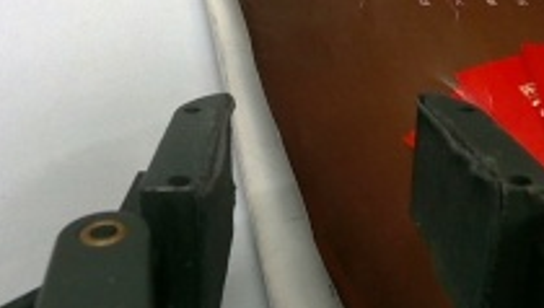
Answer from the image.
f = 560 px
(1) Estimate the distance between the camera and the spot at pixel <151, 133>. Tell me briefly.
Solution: Close to 0.140 m.
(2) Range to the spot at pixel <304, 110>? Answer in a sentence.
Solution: It's about 0.148 m away.
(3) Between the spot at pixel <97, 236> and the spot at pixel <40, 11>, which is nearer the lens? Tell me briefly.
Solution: the spot at pixel <97, 236>
